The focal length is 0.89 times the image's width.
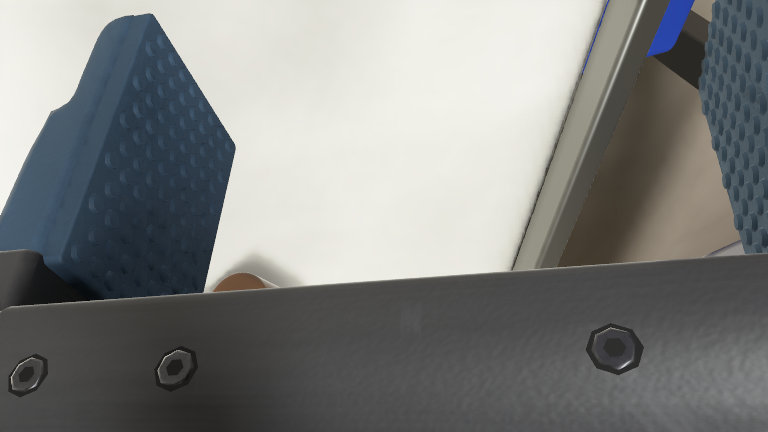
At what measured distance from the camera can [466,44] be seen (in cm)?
37.2

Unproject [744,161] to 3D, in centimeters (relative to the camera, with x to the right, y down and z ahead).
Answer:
(5.5, -0.8, 10.5)

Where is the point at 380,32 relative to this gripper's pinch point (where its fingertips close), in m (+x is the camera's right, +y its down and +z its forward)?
(-0.011, -0.059, 0.210)

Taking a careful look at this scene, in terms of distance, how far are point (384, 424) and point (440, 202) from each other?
1.316 feet

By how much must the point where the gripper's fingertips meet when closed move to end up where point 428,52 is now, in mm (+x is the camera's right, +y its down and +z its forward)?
(14, -56, 235)

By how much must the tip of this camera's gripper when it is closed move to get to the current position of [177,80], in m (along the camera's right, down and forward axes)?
(-0.048, 0.005, 0.001)

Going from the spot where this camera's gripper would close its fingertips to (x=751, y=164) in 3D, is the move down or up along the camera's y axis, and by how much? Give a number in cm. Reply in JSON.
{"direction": "down", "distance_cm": 2.3}

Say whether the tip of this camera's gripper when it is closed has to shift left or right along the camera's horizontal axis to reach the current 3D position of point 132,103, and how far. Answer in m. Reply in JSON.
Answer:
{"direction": "left", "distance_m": 0.051}

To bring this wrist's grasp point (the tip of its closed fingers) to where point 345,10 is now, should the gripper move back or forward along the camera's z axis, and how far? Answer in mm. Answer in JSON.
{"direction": "forward", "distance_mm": 191}

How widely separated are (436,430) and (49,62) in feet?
0.843

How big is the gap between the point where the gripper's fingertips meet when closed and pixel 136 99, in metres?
0.053

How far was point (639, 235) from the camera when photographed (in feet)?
8.847

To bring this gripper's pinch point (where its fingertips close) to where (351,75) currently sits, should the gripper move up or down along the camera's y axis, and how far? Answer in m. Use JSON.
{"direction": "up", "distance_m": 0.040}

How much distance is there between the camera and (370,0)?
32.1cm

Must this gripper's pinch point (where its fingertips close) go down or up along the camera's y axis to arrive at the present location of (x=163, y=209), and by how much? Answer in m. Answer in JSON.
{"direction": "down", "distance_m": 0.029}

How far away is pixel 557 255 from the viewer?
54.6 centimetres

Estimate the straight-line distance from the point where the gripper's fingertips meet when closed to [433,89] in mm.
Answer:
260

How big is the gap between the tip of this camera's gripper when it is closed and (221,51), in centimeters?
19.5

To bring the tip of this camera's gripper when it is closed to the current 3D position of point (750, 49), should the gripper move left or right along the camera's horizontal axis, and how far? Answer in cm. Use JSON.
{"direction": "right", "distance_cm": 4.2}

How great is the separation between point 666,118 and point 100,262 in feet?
7.529
